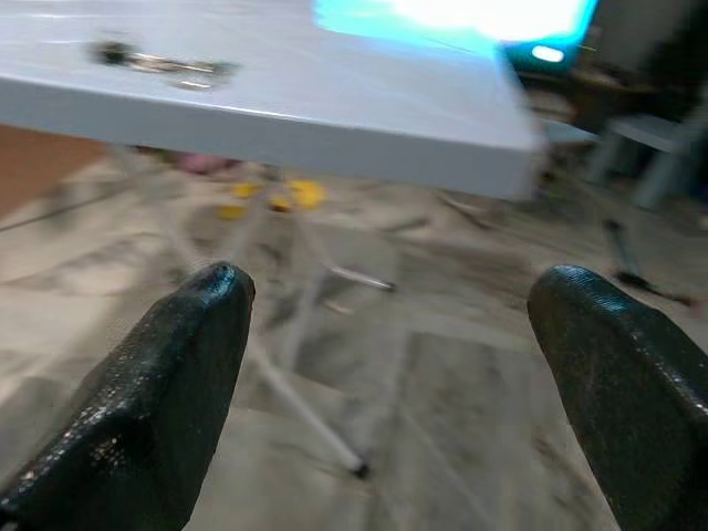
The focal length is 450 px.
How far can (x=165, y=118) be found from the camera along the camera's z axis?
343 mm

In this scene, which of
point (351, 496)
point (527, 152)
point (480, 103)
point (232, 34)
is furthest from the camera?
point (351, 496)

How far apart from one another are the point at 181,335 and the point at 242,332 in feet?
0.10

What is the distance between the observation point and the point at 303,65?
448 mm

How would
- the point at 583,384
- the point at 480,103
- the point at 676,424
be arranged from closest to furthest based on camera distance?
1. the point at 676,424
2. the point at 583,384
3. the point at 480,103

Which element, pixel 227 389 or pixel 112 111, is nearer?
pixel 227 389

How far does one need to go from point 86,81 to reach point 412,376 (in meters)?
0.87

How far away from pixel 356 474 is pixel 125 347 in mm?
882

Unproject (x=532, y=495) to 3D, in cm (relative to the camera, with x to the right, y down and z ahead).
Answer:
(34.4, 45.4, 86.4)

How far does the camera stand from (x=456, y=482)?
2.839 ft

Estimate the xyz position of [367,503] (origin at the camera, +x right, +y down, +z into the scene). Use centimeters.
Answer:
(2.5, 45.0, 82.6)

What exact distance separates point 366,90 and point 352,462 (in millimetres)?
693

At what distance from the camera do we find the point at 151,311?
74mm

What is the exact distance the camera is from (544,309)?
0.319ft

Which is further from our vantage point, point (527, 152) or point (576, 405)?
point (527, 152)

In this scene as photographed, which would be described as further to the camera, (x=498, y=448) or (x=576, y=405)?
(x=498, y=448)

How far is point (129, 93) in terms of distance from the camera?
342 mm

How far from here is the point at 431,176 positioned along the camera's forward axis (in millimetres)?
338

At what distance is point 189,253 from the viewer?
2.216 ft

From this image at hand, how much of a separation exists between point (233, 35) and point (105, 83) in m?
0.21

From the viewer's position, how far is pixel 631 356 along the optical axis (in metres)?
0.07

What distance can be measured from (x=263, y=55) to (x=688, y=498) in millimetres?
489

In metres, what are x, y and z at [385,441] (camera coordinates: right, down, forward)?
(0.063, 0.371, 0.913)
